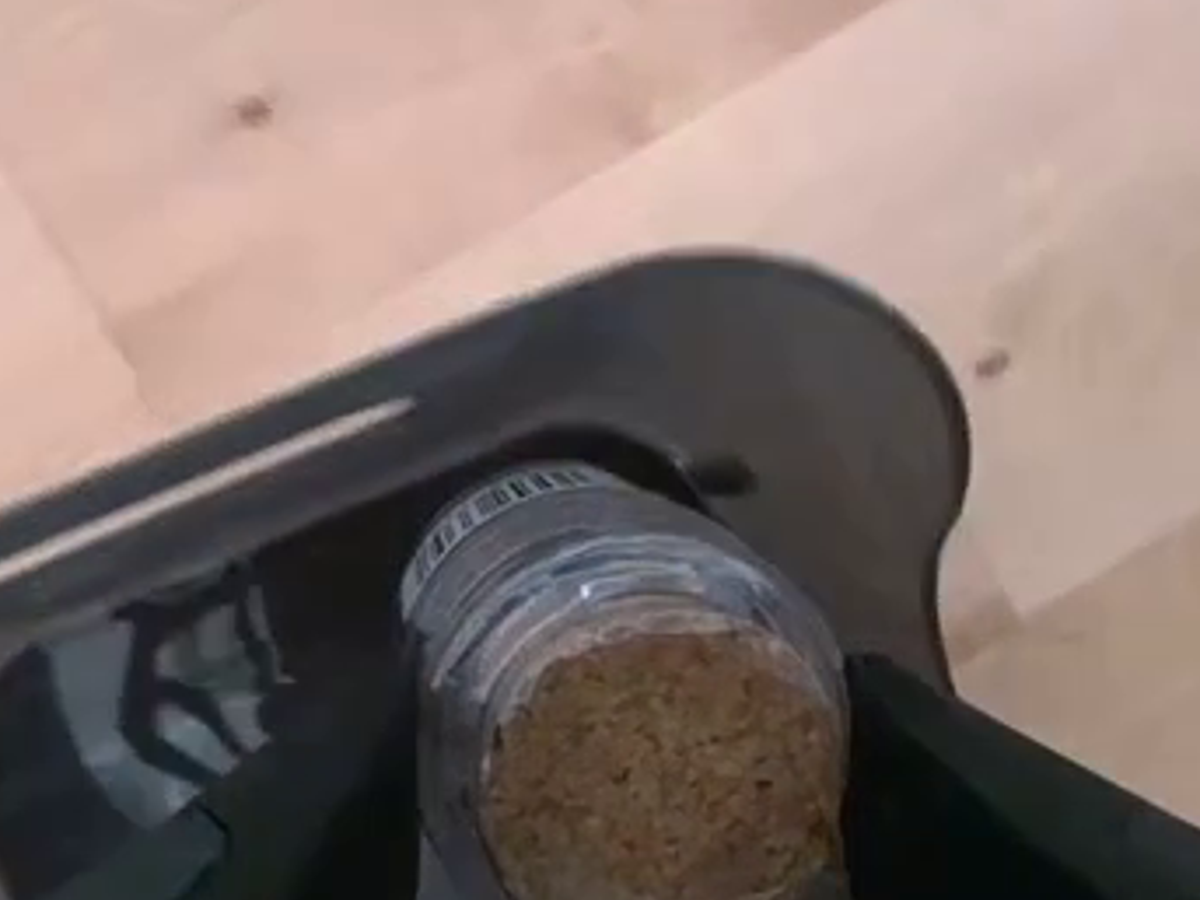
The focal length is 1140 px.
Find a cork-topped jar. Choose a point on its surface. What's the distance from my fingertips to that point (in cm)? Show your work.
Where the fingertips would meet: at (614, 724), depth ≈ 11.0 cm
Cork-topped jar: at (634, 737), depth ≈ 9.0 cm
Ahead = object depth − fingertip depth = 9.0 − 11.0 = -2.0 cm
Right of the fingertips ≈ 0.0 cm
Down from the fingertips ≈ -0.2 cm
Straight-line distance = √(ahead² + right² + down²) = √((-2.0)² + 0.0² + (-0.2)²) = 2.0 cm
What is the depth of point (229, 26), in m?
0.167
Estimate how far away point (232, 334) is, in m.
0.169
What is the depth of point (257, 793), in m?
0.077
